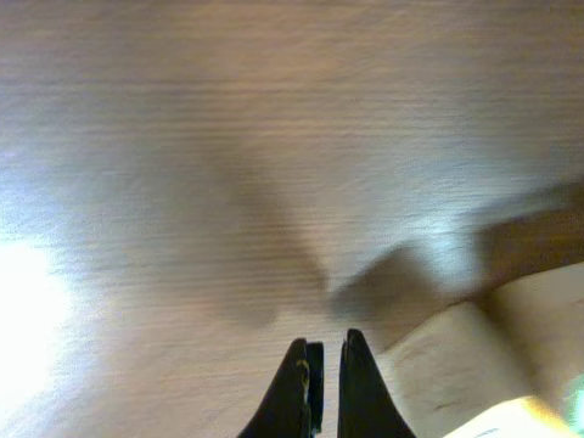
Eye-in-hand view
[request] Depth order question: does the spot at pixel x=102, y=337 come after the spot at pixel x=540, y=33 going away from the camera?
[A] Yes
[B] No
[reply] A
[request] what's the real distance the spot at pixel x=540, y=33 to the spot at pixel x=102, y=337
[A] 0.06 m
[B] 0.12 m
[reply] B
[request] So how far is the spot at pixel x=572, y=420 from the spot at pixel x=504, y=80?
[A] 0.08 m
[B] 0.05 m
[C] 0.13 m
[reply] A
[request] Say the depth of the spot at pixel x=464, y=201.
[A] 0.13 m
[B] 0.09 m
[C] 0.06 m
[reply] B
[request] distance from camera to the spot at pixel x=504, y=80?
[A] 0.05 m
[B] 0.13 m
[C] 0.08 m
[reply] C
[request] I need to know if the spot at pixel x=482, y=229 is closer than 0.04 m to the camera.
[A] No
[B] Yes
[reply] A
